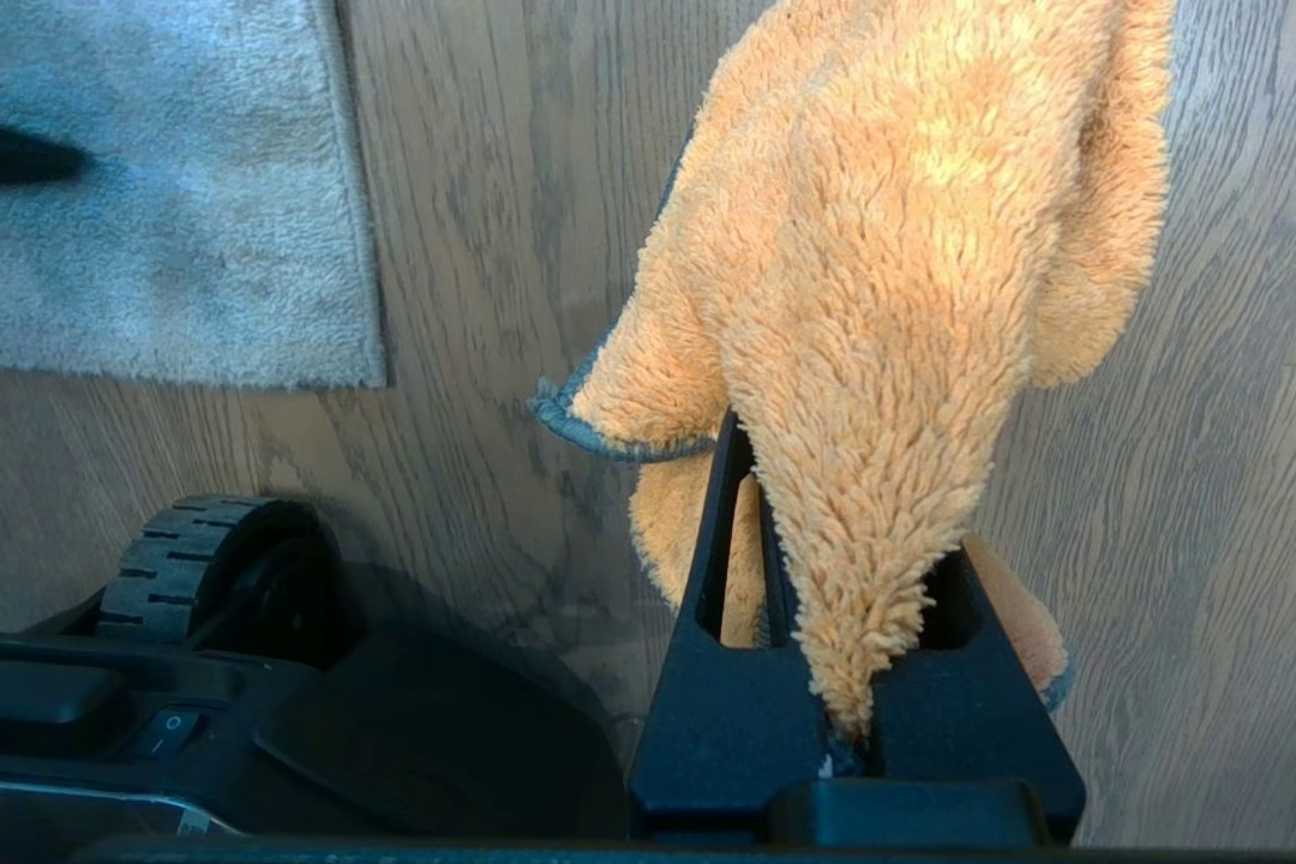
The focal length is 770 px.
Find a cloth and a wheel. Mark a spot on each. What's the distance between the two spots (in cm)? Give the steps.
Cloth: at (178, 265), depth ~ 43.3 cm
Wheel: at (210, 538), depth ~ 42.8 cm
Gap across the image ~ 15.6 cm
Depth gap = 43.3 - 42.8 = 0.5 cm
Distance = sqrt(gap across the image**2 + depth gap**2) = sqrt(15.6**2 + 0.5**2) = 15.6 cm
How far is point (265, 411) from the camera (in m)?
0.493
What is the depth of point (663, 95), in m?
0.404
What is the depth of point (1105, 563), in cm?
51.5
